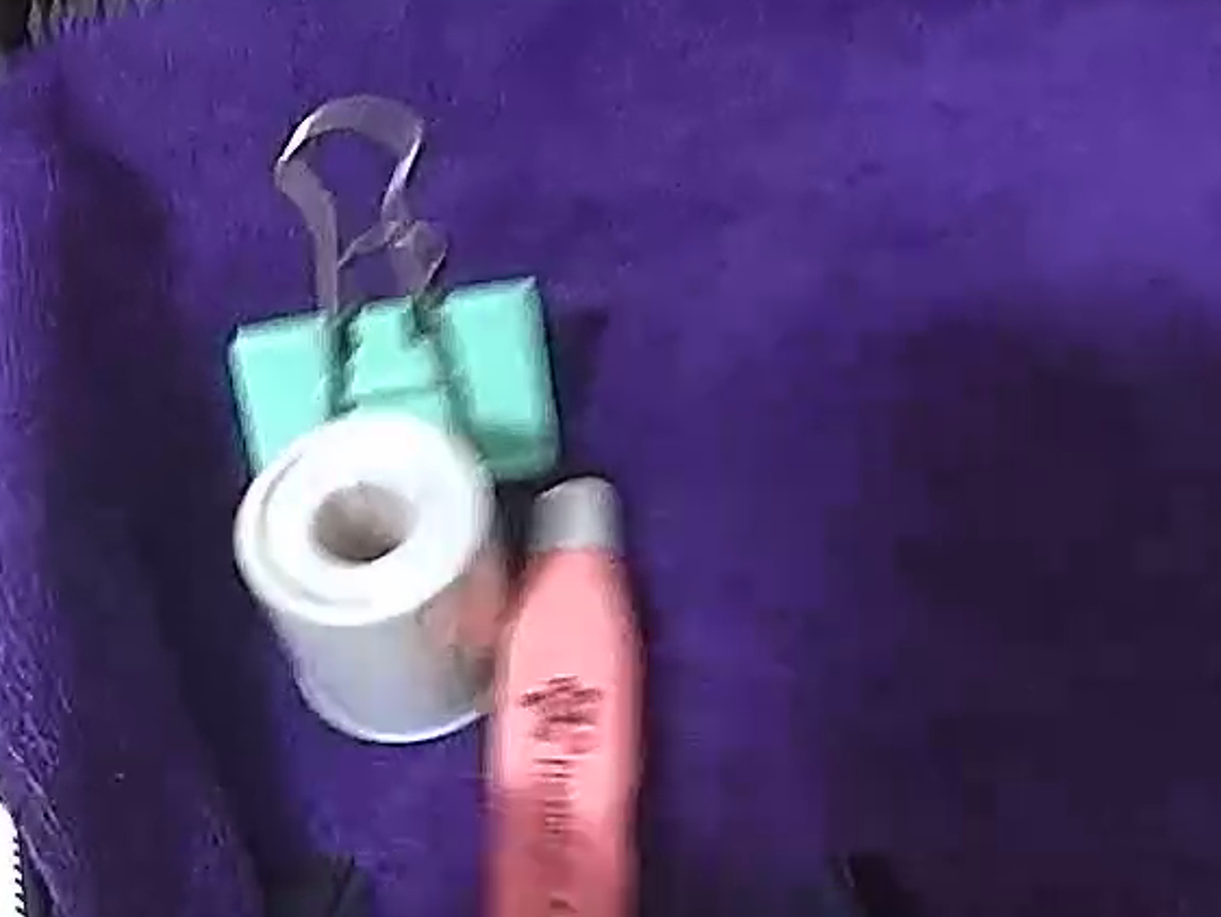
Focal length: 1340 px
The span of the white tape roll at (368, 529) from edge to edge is 27 millimeters.
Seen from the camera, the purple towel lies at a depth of 179 millimeters.
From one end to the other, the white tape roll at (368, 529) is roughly 41 millimeters.
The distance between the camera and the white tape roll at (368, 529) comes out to 157 millimeters.
